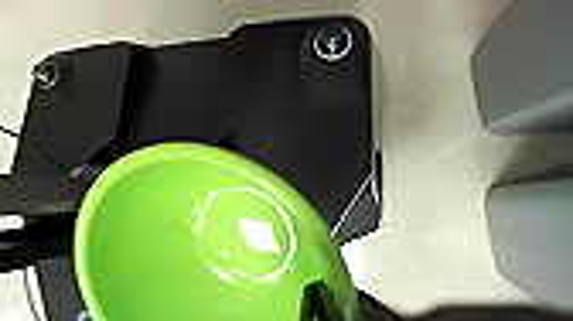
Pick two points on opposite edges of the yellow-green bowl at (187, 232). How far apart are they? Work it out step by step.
True size ~ 11.7 cm
Opposite edges: (76, 232), (329, 232)
Size in the image = 329 - 76 = 253 px
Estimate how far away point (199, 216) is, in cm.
16.6
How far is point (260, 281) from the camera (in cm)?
16.3
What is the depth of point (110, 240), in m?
0.151
